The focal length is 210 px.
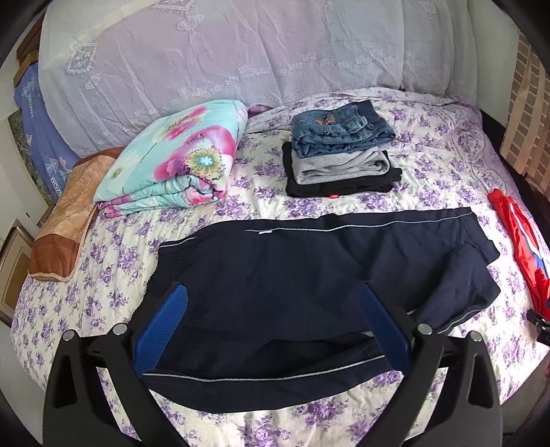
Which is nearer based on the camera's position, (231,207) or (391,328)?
(391,328)

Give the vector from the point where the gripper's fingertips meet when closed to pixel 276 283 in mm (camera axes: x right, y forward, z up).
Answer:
(6, 193, -55)

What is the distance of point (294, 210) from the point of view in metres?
0.44

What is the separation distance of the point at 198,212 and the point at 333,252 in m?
0.31

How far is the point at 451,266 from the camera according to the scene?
0.906ft

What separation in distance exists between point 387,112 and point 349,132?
1.043 feet

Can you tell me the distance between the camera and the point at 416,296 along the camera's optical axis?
0.879 ft

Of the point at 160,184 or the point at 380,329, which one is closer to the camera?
the point at 380,329

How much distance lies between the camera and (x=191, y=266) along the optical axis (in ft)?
1.11

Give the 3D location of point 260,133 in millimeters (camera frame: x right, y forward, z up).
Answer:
(-42, 663, 312)

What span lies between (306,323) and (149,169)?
0.48m

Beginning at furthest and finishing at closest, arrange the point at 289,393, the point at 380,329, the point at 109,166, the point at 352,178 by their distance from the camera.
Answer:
the point at 109,166 → the point at 352,178 → the point at 289,393 → the point at 380,329

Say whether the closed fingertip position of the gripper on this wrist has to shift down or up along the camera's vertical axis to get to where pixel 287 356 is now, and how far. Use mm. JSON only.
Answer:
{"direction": "down", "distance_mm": 141}

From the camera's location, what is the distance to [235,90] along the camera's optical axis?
24.82 inches

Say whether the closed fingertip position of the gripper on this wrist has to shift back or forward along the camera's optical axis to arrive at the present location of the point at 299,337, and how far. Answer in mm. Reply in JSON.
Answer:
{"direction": "forward", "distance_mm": 130}

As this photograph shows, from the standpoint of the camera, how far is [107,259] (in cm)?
39.4

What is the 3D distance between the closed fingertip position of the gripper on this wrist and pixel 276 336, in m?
0.18

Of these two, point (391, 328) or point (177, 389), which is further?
point (177, 389)

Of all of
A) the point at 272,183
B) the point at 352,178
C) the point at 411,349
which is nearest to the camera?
the point at 411,349

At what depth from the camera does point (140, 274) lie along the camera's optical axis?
366 mm

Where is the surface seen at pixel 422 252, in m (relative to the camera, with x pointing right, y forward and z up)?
(0.282, 0.321, -0.050)

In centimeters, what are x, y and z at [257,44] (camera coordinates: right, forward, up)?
(-4.9, 49.7, 59.2)

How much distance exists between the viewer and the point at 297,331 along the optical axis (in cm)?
26.7

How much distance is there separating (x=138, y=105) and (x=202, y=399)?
91.6 cm

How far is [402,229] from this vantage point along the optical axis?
1.182 feet

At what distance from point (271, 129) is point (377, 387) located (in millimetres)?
723

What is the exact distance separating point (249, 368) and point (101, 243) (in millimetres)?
495
